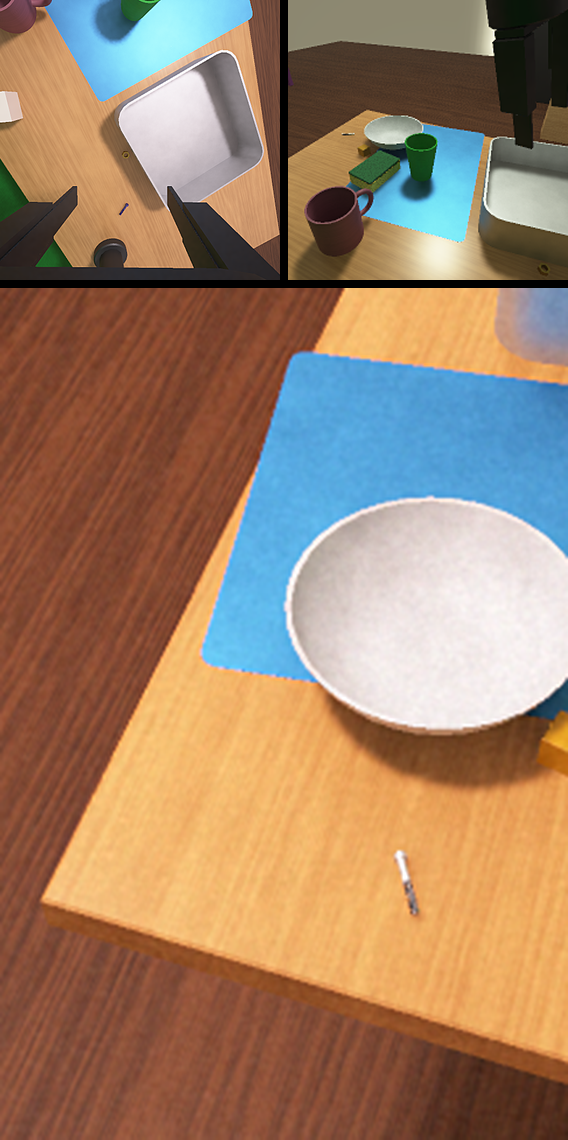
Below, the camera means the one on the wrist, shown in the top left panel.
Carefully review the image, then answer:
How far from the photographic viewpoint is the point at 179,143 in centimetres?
45.3

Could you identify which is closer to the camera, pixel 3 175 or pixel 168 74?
pixel 168 74

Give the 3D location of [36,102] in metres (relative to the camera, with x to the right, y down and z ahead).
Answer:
(-0.213, -0.078, 0.350)

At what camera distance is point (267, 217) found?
23.76 inches

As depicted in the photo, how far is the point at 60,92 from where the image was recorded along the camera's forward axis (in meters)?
0.357

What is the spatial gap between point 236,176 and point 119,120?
12.36 inches

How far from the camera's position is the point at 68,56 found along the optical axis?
34.7 centimetres

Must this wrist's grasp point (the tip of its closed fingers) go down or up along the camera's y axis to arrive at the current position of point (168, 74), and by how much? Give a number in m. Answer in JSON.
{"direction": "up", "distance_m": 0.196}

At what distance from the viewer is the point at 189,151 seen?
465 mm

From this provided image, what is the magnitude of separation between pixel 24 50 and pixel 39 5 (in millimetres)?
83

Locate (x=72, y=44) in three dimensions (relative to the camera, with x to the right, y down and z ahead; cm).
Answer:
(-13.5, -19.2, 34.3)

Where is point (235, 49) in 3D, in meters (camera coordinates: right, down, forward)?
(0.230, -0.218, 0.435)

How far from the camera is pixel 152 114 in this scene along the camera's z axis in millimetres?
417

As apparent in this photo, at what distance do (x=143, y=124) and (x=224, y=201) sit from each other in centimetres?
35.3

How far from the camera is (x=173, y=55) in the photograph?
400mm

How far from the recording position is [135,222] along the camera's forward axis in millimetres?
479

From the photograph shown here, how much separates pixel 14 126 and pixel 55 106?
94mm

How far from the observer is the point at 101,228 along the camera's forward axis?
1.500 ft

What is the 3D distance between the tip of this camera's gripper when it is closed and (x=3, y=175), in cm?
57.7

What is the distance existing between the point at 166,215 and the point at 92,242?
0.696ft

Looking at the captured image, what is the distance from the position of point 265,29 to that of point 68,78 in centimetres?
133.0
